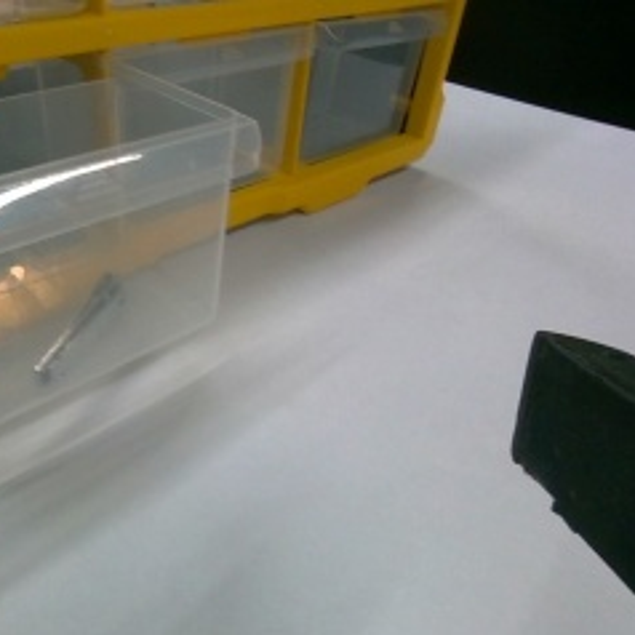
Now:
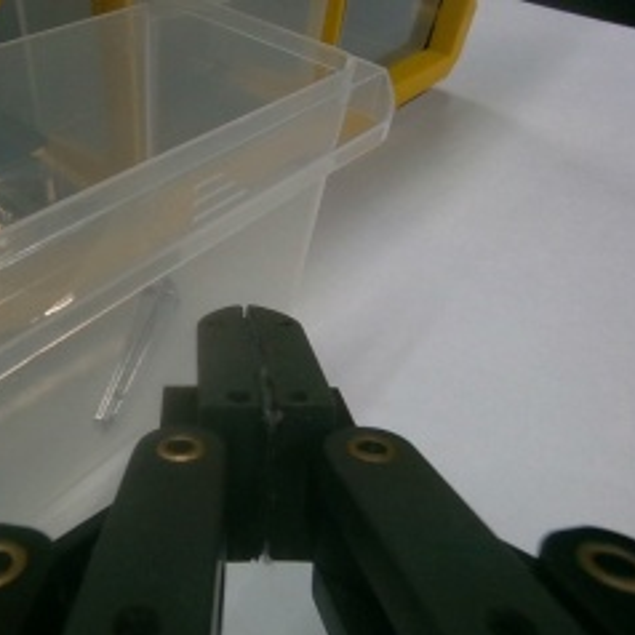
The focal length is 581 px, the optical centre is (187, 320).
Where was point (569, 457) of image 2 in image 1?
[450, 456]
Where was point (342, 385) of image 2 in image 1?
[263, 388]
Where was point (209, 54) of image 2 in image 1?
[154, 113]
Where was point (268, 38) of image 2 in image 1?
[187, 100]
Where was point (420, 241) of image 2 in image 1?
[364, 285]
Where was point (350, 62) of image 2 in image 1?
[234, 116]
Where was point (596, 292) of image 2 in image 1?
[516, 334]
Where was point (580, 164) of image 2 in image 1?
[533, 234]
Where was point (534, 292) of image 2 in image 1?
[458, 330]
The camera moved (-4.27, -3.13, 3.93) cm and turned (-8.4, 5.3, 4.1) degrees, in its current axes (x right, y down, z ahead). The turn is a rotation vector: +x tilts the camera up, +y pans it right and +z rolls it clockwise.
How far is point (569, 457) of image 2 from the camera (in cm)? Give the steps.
Same point in image 1: (450, 456)
Lens distortion: small
With the camera's turn undone = (450, 456) rotated by (8.4, -5.3, -4.1) degrees = (389, 349)
Shift in x = 389 - 569 = -180 px
Pixels from centre = 389 - 187 = 202 px
Depth = (focal length × move right - pixels from centre × move ahead) / shift = (581 × (-4.27) - 202 × 3.93) / (-180) = (-2480.87 - 793.86) / (-180) = -3274.73 / (-180) = 18.2 cm
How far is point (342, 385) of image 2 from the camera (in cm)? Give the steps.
Same point in image 1: (263, 388)
Lens distortion: small
With the camera's turn undone = (263, 388) rotated by (8.4, -5.3, -4.1) degrees = (210, 299)
Shift in x = 210 - 342 = -132 px
Pixels from centre = 210 - 187 = 23 px
Depth = (focal length × move right - pixels from centre × move ahead) / shift = (581 × (-4.27) - 23 × 3.93) / (-132) = (-2480.87 - 90.39) / (-132) = -2571.26 / (-132) = 19.5 cm
